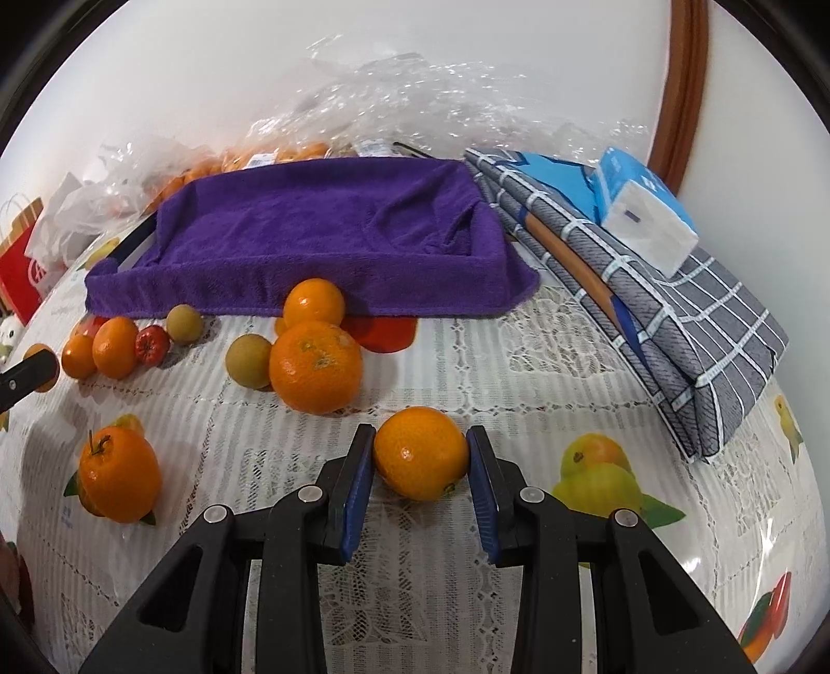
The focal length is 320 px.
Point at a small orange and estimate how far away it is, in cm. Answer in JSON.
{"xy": [420, 452], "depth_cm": 9.8}
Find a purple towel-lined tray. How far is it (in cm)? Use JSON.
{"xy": [322, 228], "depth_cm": 23.9}
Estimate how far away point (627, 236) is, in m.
0.220
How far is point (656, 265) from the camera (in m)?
0.223
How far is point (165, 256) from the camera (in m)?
0.217
